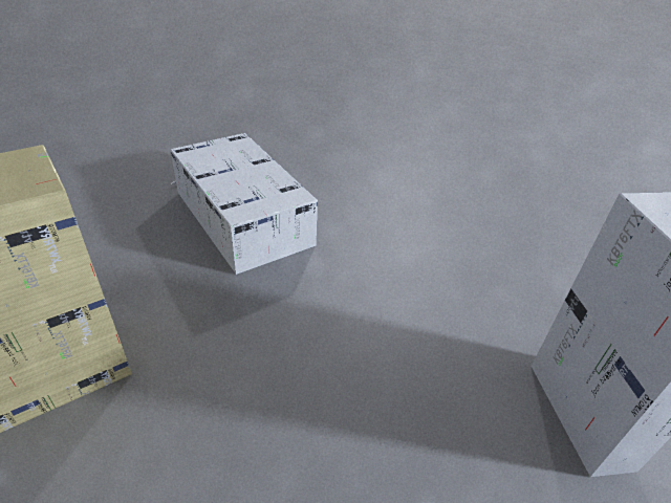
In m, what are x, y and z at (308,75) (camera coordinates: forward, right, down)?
(0.902, -0.051, -0.336)

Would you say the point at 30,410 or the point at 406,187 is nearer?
the point at 30,410

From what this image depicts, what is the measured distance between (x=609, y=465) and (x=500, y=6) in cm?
151.0

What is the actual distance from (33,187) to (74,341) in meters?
0.11

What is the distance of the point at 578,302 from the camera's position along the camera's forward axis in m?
0.33

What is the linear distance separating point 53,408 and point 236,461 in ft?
0.46

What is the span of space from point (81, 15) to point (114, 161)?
0.78m

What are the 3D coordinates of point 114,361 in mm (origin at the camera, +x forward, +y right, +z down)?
(348, -163, 81)

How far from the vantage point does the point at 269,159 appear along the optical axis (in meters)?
0.52

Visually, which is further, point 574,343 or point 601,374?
point 574,343

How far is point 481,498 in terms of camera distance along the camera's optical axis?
12.10 inches

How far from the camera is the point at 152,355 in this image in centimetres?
38.1

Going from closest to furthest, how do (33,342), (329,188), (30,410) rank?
(33,342), (30,410), (329,188)

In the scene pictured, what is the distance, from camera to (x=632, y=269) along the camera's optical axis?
276 millimetres

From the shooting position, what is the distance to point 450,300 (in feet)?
1.47

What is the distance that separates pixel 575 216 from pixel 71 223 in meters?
0.54

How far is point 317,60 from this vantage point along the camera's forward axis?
3.206ft

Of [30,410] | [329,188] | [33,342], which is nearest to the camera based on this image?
[33,342]

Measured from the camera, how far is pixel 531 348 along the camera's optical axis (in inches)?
16.05

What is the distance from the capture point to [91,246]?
481 millimetres

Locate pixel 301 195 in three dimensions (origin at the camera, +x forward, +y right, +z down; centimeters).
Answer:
(46.8, -3.4, -5.6)

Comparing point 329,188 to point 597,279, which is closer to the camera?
point 597,279

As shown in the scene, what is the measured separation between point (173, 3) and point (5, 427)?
1.27 metres
